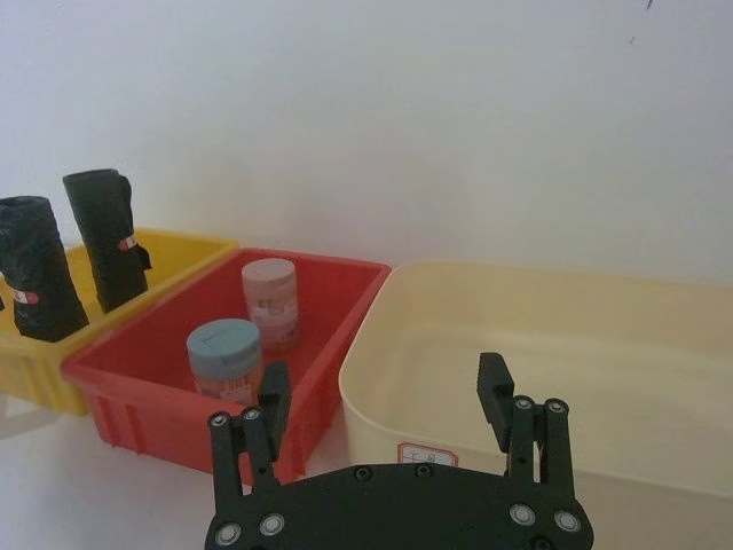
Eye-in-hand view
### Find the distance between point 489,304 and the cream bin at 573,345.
0.088 m

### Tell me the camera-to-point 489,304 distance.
0.452 m

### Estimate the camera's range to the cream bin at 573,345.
0.435 m

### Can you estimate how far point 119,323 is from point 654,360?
0.467 m

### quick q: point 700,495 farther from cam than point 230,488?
yep

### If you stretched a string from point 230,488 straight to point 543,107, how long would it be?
0.408 m

